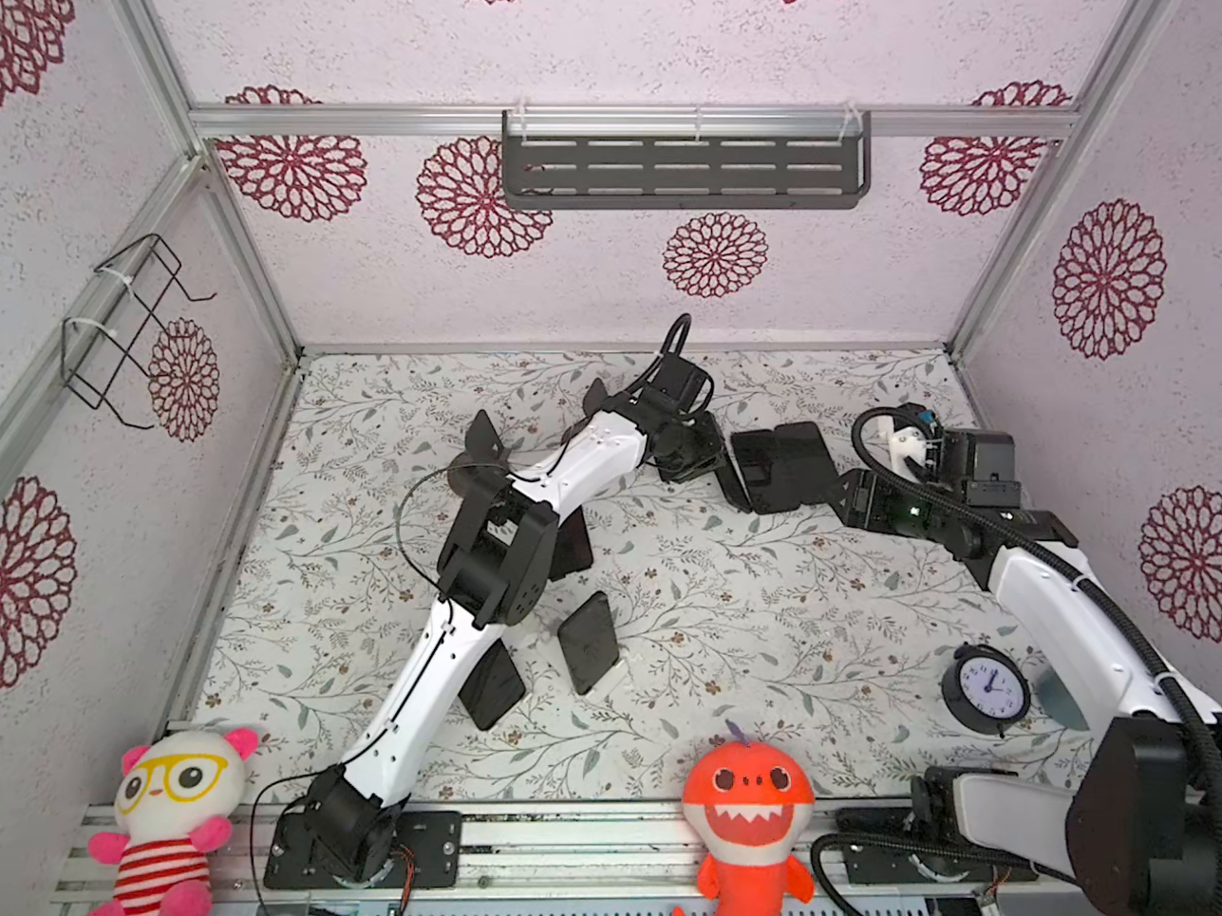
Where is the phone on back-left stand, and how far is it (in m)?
(793, 456), 1.118 m
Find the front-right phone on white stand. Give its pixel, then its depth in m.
(590, 645), 0.924 m
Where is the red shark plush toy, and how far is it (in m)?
(749, 808), 0.704 m
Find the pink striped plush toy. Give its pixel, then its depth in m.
(175, 797), 0.722 m
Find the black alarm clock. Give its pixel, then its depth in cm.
(981, 686), 84.0 cm
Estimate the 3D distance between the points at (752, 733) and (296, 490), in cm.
71.9
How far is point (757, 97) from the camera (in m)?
0.948
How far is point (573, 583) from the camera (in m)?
0.962
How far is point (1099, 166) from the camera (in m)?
0.964
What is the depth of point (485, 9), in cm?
85.5
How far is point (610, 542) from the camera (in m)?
0.997
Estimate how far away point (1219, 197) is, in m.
0.762
